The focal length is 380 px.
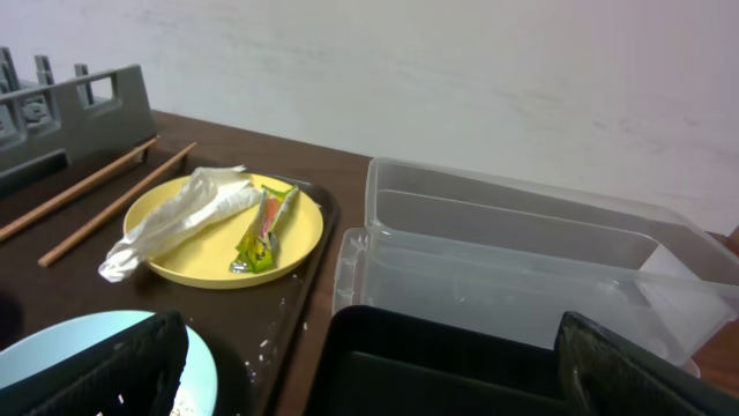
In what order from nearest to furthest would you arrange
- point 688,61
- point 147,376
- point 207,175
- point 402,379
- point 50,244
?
point 147,376, point 402,379, point 50,244, point 207,175, point 688,61

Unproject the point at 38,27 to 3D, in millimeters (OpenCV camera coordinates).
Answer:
(-518, -284, 589)

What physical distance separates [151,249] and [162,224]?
0.032 meters

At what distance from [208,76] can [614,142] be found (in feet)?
2.081

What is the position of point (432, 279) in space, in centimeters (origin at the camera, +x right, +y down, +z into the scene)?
(5.4, 5.9, 30.7)

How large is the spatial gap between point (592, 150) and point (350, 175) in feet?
1.220

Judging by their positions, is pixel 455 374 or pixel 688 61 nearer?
pixel 455 374

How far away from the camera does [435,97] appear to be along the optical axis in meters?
0.562

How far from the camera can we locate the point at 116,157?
0.458 meters

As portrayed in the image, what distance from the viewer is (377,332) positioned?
280 mm

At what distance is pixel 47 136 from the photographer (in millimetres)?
385

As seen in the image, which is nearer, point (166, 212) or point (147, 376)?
point (147, 376)

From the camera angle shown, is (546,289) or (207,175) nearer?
(546,289)

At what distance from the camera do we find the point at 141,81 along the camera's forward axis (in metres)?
0.507

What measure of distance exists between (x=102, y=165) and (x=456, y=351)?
1.442 feet

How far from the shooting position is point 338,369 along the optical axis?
274mm

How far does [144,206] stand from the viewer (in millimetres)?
374

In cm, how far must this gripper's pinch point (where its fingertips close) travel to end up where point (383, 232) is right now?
18.5

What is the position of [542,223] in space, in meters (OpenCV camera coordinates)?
(0.193, 0.019, 0.411)

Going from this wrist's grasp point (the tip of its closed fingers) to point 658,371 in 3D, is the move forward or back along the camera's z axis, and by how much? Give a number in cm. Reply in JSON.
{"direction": "back", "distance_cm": 3.2}

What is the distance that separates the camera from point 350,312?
270 millimetres

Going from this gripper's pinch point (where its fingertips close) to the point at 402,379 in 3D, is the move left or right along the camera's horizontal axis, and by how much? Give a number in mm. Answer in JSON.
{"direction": "right", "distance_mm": 27}

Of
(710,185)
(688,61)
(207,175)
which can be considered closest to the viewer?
(207,175)

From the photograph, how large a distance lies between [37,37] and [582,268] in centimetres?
82.3

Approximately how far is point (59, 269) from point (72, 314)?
2.18 inches

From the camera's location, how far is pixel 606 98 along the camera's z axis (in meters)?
0.532

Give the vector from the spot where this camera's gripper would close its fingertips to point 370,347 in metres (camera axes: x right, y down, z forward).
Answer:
(0.003, 0.073, 0.191)
